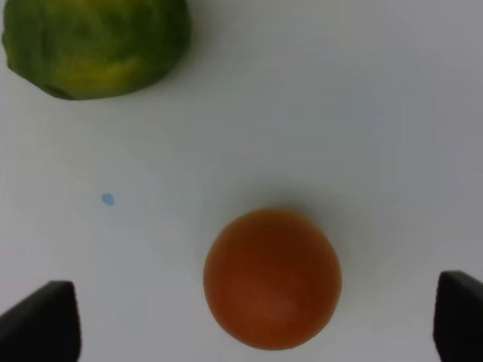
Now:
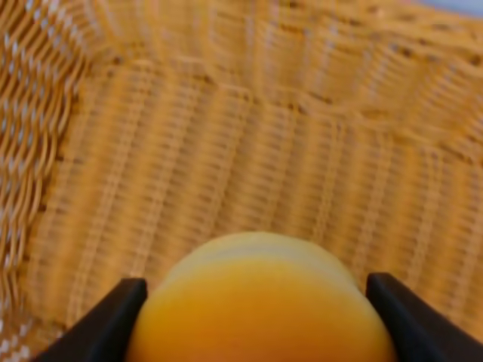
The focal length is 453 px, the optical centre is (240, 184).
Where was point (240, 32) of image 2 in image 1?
out of view
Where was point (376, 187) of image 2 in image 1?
out of view
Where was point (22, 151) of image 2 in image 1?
out of view
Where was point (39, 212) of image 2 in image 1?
out of view
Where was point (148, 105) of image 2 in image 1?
out of view
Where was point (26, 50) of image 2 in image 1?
out of view
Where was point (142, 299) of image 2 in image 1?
on the gripper
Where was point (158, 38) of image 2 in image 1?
out of view
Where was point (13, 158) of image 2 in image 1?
out of view
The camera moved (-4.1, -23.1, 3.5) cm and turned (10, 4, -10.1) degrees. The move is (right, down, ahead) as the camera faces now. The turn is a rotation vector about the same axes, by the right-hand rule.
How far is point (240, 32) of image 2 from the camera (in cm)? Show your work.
In image 1: out of view, so can't triangulate
Depth ≈ 19.4 cm
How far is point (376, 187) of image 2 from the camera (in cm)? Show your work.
In image 1: out of view, so can't triangulate
Depth ≈ 21.1 cm
